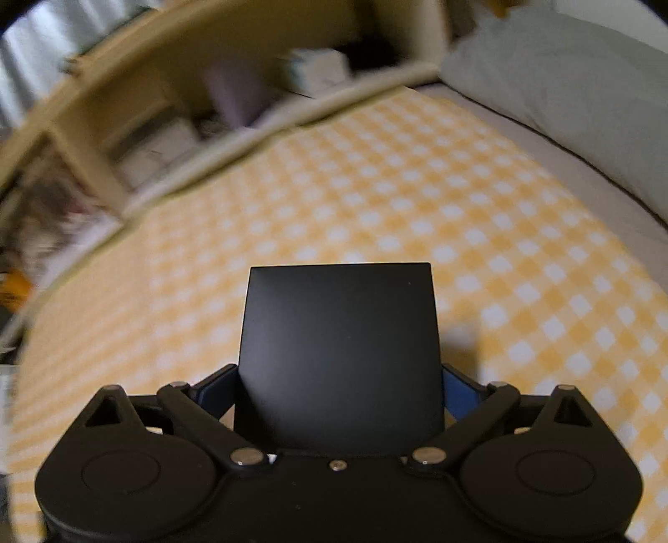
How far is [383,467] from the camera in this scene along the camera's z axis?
0.176 ft

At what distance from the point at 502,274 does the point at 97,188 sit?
589 mm

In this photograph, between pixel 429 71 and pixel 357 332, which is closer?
pixel 357 332

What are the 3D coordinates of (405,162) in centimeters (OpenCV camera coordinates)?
(7.6, -14.9, 33.7)

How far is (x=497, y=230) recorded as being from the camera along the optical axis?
0.859 feet

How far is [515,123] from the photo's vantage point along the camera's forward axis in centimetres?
34.2

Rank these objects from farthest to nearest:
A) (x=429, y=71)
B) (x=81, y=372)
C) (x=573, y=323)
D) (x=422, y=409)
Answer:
(x=429, y=71)
(x=81, y=372)
(x=573, y=323)
(x=422, y=409)

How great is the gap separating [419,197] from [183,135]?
1.496 ft

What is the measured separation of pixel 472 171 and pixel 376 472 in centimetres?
33.6

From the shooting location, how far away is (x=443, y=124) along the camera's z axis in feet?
1.197

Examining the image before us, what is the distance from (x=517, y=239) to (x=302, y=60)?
0.475m

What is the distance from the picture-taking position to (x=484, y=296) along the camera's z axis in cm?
23.4

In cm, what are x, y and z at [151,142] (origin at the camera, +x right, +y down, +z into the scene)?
(-35.4, -27.5, 45.5)

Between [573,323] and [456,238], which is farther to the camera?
[456,238]

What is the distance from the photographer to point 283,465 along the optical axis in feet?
0.177

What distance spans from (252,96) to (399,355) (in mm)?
551

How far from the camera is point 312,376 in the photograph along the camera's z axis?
11.9 centimetres

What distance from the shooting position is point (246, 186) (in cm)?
39.2

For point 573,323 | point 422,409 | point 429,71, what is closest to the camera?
point 422,409

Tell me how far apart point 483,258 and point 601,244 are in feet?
0.441

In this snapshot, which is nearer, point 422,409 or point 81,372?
point 422,409

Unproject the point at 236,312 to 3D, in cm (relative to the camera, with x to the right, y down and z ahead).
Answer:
(-10.3, 2.2, 29.3)

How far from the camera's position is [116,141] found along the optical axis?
42.7cm
